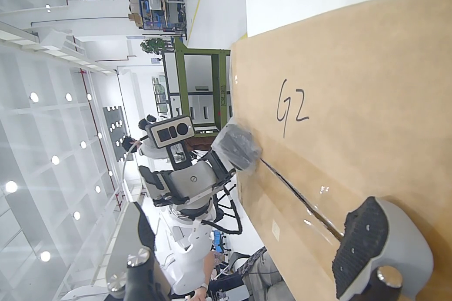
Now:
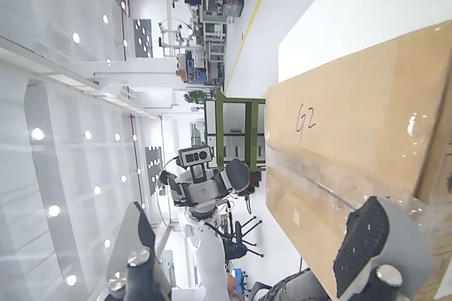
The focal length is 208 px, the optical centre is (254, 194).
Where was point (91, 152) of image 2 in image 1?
[42, 117]
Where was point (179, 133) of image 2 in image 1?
[140, 90]
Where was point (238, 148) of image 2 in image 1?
[207, 109]
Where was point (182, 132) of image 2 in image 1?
[143, 88]
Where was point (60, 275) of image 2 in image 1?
[31, 252]
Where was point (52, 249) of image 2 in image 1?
[17, 227]
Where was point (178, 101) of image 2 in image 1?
[135, 51]
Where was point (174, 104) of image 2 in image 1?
[130, 55]
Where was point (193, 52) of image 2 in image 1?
out of view
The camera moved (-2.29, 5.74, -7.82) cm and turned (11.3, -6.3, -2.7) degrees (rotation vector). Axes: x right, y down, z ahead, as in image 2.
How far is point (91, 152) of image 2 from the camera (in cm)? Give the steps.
Match in image 1: (42, 117)
Lens distortion: too large to triangulate
Depth by eye: about 505.9 cm
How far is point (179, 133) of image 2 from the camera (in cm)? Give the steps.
Match in image 1: (140, 90)
Lens distortion: small
Corrected for the turn = (140, 90) rotated by (-11.3, 6.3, 2.7) degrees = (179, 137)
Parallax in y = 137 - 133 = 4 px, too small to triangulate
Depth by eye: about 663.7 cm
